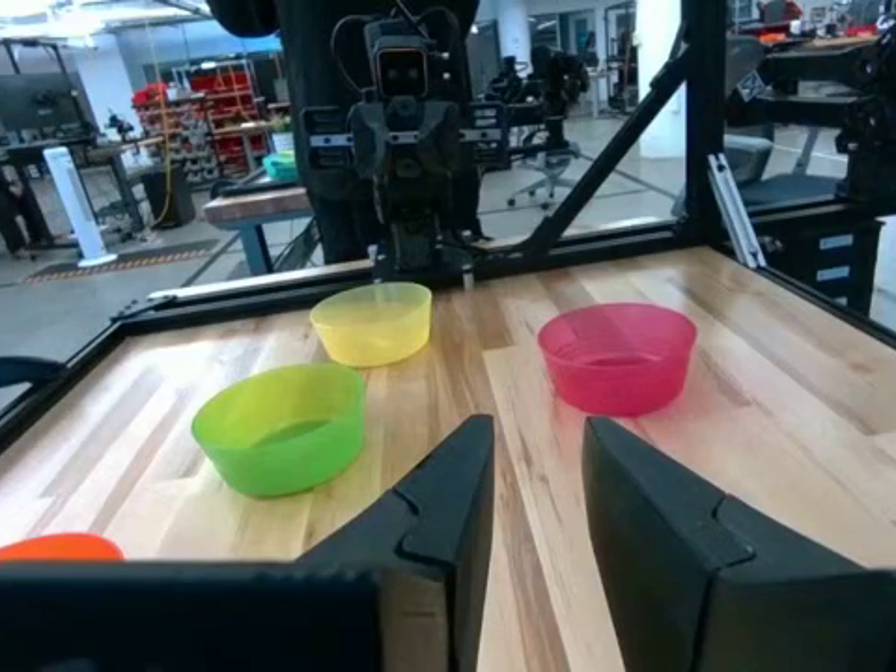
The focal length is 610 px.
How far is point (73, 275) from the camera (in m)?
4.426
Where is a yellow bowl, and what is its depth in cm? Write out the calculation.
Pixel: (383, 335)
Opposite edges: (317, 332), (430, 318)
Span in pixels = √((430 − 317)² + (332 − 318)²) = 114 px
Physical span ≈ 10.6 cm
Depth = focal length × physical span ÷ span in pixels = 610 × 10.6 ÷ 114 = 56.7 cm
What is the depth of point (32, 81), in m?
4.666
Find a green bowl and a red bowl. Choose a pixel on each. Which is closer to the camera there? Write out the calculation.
Green bowl: pixel (288, 448), depth ≈ 37.8 cm
Red bowl: pixel (615, 346), depth ≈ 51.8 cm
Depths: 37.8 < 51.8
Closer to the camera: green bowl
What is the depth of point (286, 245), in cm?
204.8
